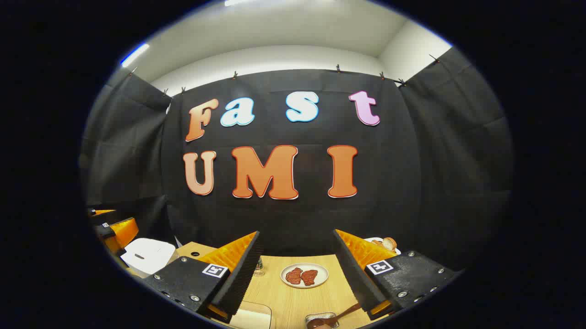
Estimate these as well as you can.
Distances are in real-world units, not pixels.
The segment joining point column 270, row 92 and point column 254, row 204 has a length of 766 mm.
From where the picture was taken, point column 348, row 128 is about 751 mm away.
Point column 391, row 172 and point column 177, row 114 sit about 1512 mm from each other.
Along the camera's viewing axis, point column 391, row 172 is 705 mm out.
